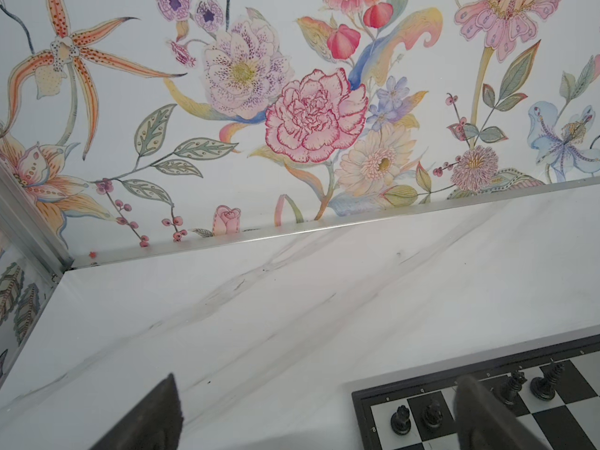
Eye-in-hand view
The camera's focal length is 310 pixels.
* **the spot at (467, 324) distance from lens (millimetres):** 375
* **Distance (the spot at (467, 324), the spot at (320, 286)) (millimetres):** 191
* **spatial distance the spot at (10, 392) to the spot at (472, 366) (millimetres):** 508
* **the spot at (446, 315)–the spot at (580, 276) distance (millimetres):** 201
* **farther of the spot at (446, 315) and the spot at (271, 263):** spot at (271, 263)
